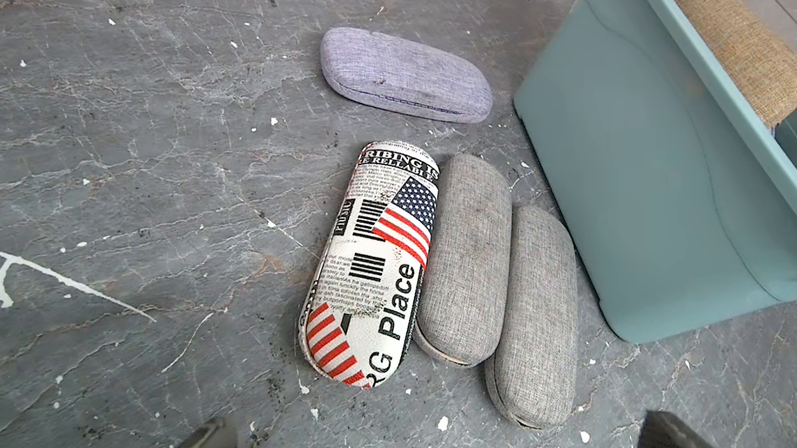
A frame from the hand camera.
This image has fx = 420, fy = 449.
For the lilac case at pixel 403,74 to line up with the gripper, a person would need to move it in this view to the right.
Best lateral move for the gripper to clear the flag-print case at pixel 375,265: right.
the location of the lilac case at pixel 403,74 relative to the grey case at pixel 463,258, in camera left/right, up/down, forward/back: 2 inches left, 5 inches up and 3 inches forward
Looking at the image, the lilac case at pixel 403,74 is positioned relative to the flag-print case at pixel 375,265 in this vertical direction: up.
